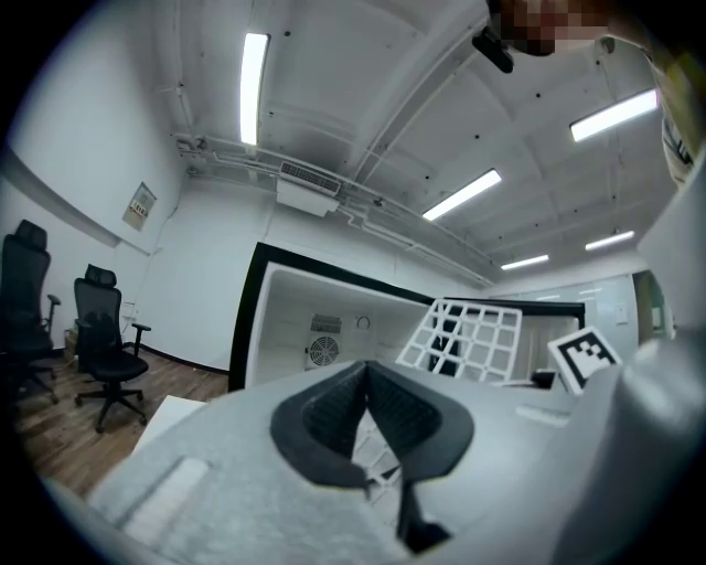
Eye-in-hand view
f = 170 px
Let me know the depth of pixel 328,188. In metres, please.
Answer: 2.155 m.
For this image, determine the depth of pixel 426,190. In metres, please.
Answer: 2.636 m.
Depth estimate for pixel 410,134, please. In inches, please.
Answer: 67.2 in.
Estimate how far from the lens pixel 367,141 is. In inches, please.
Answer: 71.9 in.
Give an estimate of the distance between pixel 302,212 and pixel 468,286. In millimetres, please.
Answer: 4856 mm.
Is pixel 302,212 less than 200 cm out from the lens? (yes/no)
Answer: No.
